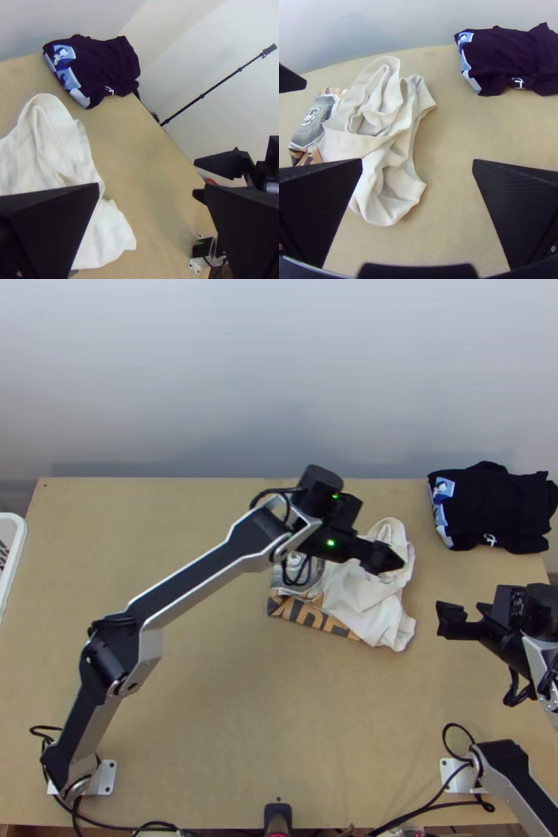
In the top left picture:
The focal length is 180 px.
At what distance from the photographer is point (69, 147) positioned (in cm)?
26.5

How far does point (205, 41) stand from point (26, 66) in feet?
5.059

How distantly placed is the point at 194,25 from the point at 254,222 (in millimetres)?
1762

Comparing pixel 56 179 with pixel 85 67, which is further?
pixel 85 67

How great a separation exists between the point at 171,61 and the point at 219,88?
54.7cm

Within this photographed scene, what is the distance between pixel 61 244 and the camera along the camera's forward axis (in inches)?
2.42

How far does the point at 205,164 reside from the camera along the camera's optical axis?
0.873 feet

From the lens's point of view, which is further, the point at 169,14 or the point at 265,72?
the point at 265,72

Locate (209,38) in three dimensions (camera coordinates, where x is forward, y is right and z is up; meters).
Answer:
(1.346, 0.622, 0.934)

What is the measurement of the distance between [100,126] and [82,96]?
0.083 meters

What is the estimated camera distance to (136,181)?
0.394 m

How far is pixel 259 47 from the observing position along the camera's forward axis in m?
1.131

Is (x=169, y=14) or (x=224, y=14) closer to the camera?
(x=169, y=14)

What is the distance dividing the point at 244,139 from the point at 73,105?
157.1 centimetres

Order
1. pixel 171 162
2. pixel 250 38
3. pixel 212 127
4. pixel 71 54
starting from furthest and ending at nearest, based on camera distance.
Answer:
pixel 212 127 → pixel 250 38 → pixel 171 162 → pixel 71 54

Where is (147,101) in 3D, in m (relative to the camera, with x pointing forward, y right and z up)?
(2.042, 0.085, 0.448)

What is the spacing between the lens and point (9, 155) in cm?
21.6

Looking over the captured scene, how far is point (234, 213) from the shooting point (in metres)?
0.070

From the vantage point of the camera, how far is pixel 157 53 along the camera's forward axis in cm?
154.4

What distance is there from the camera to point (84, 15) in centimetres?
50.8

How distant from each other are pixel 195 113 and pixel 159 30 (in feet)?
2.850

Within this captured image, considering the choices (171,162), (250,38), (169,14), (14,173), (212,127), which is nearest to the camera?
(14,173)

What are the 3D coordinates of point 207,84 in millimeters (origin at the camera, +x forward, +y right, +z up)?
(1556, 641, 524)
